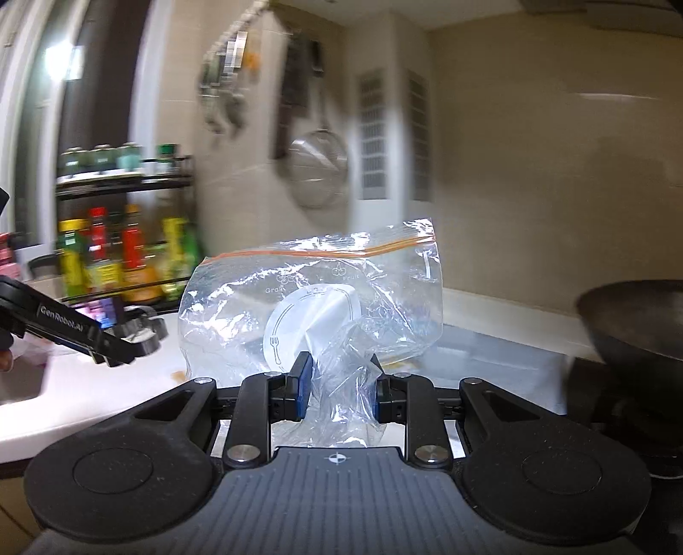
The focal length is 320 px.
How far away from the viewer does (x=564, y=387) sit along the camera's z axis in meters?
0.33

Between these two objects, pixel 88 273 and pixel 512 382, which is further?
pixel 88 273

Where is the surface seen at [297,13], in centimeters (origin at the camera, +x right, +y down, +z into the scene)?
(-9.2, -60.4, 51.3)

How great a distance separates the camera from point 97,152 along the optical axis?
0.59 metres

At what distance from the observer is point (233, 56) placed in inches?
22.70

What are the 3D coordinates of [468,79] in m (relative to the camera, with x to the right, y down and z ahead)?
(0.297, -0.471, 0.577)

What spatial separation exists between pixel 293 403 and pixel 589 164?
2.161ft

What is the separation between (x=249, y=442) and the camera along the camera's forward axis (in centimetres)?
6.0

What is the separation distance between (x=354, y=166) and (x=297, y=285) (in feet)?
1.91

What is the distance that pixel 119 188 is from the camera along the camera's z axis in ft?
2.26

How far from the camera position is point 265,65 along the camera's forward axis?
51.4cm

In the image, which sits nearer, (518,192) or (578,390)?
(578,390)

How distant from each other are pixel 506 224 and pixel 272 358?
0.61 meters

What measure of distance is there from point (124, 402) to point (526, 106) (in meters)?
0.89

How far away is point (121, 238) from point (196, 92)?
54.7cm

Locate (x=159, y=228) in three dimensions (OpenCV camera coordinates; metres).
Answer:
(-0.551, -0.177, 0.865)

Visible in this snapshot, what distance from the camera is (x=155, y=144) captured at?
81.0 centimetres

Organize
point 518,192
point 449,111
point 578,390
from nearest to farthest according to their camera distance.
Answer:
point 578,390, point 518,192, point 449,111

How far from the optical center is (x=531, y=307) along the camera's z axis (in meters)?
0.58

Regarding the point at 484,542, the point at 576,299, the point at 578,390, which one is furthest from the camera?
the point at 576,299

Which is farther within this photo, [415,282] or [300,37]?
[300,37]

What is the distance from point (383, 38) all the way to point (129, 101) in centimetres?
81.0

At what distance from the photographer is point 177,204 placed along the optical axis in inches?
34.83
